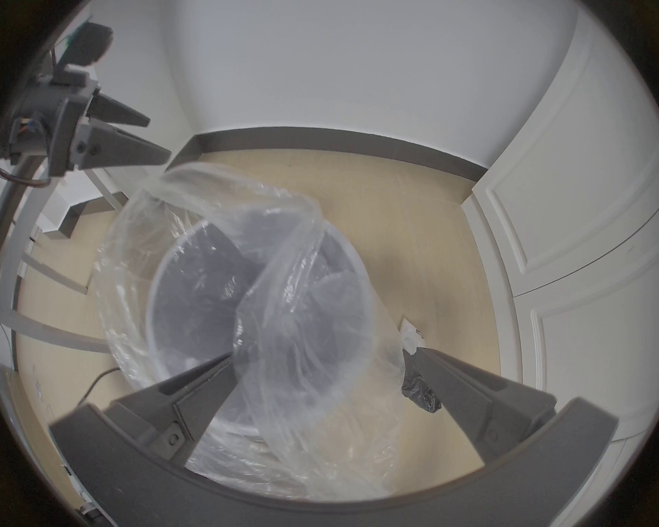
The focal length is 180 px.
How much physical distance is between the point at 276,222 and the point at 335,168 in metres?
0.497

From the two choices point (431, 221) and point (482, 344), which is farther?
point (431, 221)

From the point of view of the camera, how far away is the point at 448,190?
61.4 cm

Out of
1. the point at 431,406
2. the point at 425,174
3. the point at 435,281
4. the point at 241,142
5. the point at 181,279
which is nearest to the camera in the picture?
the point at 181,279

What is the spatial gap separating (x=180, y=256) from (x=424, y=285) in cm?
50.3

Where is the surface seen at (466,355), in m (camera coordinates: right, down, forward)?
(0.365, 0.244, 0.368)

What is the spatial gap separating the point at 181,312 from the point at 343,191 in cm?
51.9

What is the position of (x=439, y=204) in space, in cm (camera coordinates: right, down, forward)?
(40.1, -21.9, 57.0)

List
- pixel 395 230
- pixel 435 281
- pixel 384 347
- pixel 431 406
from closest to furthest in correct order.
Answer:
pixel 431 406, pixel 384 347, pixel 435 281, pixel 395 230

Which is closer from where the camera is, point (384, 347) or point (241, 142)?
point (384, 347)

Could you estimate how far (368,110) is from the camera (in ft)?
1.546

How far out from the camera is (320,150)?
2.018 ft

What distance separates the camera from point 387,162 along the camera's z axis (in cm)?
63.2

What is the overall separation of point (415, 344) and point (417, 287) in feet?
0.552

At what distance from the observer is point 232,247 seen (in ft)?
0.624

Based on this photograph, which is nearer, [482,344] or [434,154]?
[482,344]

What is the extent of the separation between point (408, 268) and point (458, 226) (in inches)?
11.78

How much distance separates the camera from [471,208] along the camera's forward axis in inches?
20.86

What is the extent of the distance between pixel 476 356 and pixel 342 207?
0.578 meters

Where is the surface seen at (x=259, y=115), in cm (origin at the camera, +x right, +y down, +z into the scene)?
(-24.4, -51.5, 47.3)

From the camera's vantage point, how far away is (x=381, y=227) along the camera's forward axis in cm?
49.5

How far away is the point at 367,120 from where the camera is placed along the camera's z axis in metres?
0.507

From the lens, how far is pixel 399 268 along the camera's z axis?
17.67 inches
